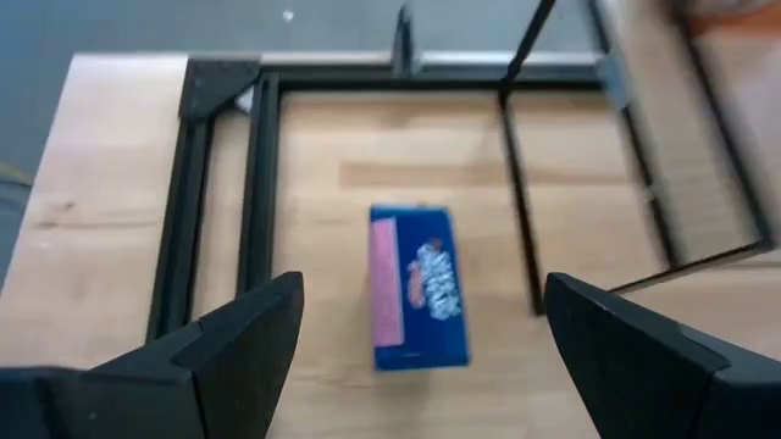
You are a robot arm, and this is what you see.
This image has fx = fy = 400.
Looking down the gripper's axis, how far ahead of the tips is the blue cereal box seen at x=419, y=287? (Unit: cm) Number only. 5.5
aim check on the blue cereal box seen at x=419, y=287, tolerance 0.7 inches no
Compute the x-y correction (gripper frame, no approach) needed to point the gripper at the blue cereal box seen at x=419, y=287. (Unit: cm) right 0.1 / down 2.9
